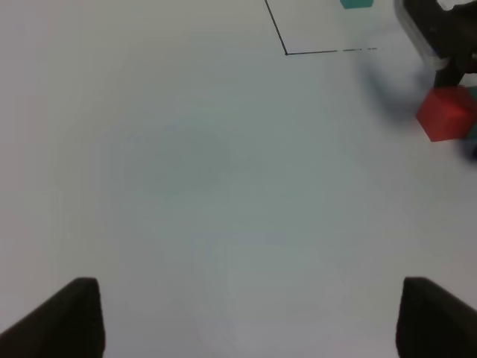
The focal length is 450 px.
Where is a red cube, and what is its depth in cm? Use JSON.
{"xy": [446, 112], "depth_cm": 37.7}
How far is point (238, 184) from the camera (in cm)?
34.5
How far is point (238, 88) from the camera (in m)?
0.41
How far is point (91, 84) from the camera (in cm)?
39.2
